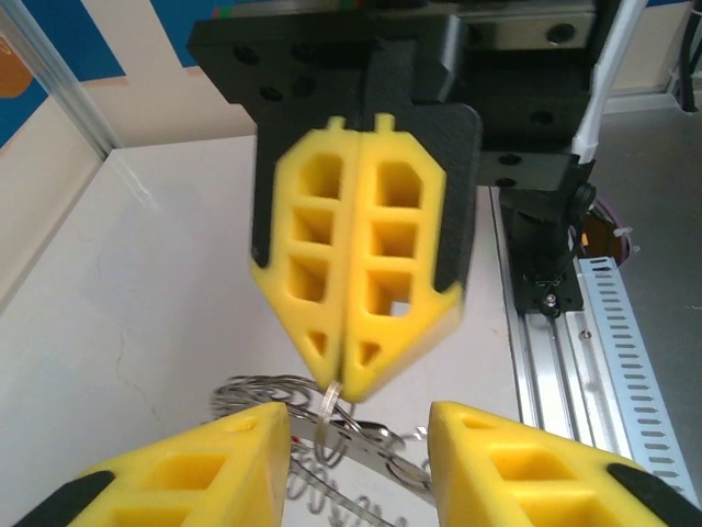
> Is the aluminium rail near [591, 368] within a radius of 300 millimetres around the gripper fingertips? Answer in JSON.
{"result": false}
